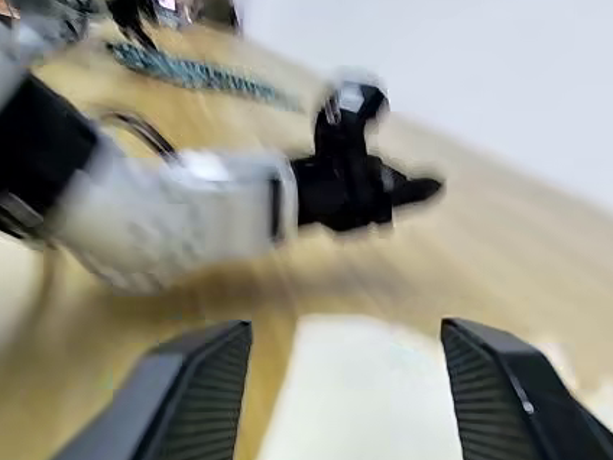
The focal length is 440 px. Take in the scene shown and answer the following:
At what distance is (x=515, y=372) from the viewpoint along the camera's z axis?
0.217 feet

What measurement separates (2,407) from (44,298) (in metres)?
0.084

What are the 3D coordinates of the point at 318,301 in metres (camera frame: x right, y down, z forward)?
(0.009, 0.052, 0.316)

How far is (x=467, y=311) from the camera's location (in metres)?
0.346

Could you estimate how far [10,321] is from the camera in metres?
0.249

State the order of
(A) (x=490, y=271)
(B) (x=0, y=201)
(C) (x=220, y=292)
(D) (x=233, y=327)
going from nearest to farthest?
(D) (x=233, y=327) < (B) (x=0, y=201) < (C) (x=220, y=292) < (A) (x=490, y=271)

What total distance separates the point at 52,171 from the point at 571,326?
39.1cm

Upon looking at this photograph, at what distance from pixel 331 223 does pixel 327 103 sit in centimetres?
8.3

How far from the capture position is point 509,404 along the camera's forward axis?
63 mm

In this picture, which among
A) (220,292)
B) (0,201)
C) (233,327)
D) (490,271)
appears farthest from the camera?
(490,271)

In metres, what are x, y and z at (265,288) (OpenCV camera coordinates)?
(-0.030, 0.043, 0.318)

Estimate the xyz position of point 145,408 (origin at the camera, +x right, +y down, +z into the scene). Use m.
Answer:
(-0.023, 0.026, 0.060)

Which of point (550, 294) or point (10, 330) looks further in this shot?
point (550, 294)

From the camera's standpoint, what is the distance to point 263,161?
0.993ft

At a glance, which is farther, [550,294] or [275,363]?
[550,294]

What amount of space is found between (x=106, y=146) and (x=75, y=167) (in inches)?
0.86

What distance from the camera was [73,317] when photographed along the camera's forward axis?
25.9 centimetres

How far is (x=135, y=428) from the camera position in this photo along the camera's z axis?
0.188 feet

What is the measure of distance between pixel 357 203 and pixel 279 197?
0.058 m

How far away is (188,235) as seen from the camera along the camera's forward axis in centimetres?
26.8

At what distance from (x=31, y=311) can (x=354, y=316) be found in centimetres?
20.7

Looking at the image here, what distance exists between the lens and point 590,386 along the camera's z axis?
29.2 centimetres
